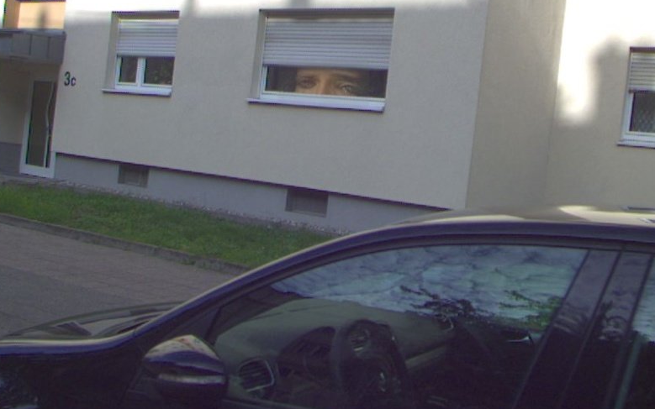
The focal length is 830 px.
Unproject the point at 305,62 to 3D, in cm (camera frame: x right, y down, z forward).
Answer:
(-32, -205, 1245)

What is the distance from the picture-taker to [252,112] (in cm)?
1282

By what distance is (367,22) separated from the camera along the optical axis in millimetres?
11753

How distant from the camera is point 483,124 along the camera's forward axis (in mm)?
10636

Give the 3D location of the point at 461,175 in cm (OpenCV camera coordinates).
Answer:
(173, -36, 1063)

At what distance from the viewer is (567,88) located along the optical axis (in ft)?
40.8

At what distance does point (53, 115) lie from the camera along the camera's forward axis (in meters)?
17.4

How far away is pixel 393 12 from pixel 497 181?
2.69 m

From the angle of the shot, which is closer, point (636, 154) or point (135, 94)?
point (636, 154)

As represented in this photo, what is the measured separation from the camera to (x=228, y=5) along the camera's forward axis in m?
13.2

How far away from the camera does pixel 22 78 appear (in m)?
17.3

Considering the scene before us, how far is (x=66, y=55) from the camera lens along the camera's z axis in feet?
51.2

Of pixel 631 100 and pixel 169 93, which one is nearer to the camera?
pixel 631 100

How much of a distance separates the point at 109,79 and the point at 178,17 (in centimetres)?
186

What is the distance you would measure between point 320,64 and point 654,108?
504cm

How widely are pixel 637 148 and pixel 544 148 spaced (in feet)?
4.39

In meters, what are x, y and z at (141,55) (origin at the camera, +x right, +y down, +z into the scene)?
(-3.25, -2.51, 14.71)

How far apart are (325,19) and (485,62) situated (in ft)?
9.23

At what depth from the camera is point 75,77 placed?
1544cm

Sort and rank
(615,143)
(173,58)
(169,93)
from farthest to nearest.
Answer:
1. (173,58)
2. (169,93)
3. (615,143)

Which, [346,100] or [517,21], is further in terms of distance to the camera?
[346,100]

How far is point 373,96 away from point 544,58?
257 centimetres

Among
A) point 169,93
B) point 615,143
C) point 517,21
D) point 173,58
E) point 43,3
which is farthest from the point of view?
point 43,3
